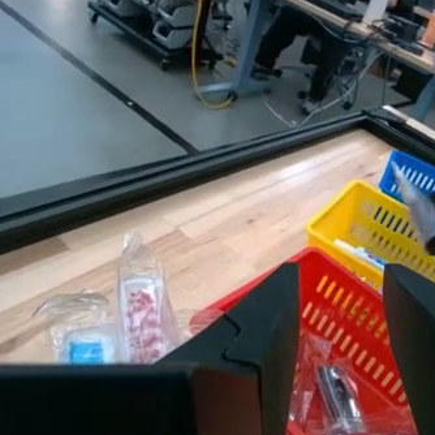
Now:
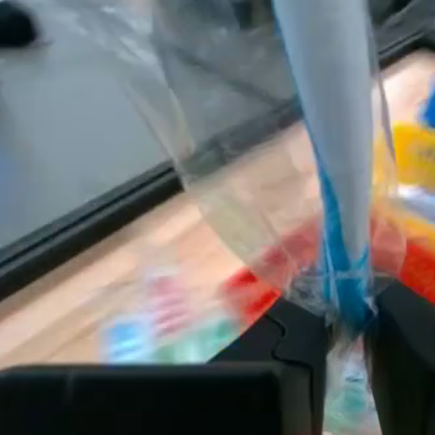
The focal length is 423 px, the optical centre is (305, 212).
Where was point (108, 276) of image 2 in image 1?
[24, 289]
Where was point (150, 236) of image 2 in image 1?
[82, 251]
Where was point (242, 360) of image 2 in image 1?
on the gripper
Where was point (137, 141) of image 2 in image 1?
[31, 156]
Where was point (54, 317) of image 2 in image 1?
out of view
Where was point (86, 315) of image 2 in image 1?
out of view
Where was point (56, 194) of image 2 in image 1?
out of view
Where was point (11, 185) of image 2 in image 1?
out of view
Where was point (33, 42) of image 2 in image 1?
out of view
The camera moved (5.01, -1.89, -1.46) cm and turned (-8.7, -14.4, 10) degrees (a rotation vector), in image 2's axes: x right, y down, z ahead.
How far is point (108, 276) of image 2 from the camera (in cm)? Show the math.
Match in image 1: (24, 289)
Lens distortion: small
Without the rotation = (24, 289) rotated by (8.7, 14.4, -10) degrees = (171, 252)
Disparity in x = 171 - 108 = 63 px
Pixels from centre = 171 - 305 = -134 px
Depth = (focal length × move right - pixels from centre × move ahead) / disparity = (423 × 5.01 - (-134) × (-1.46)) / 63 = (2119.23 - 195.64) / 63 = 1923.59 / 63 = 30.5 cm
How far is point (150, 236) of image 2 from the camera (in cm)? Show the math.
Match in image 1: (82, 251)
Lens distortion: small
Without the rotation = (82, 251) rotated by (8.7, 14.4, -10) degrees = (209, 212)
Disparity in x = 209 - 150 = 59 px
Pixels from centre = 209 - 305 = -96 px
Depth = (focal length × move right - pixels from centre × move ahead) / disparity = (423 × 5.01 - (-96) × (-1.46)) / 59 = (2119.23 - 140.16) / 59 = 1979.07 / 59 = 33.5 cm
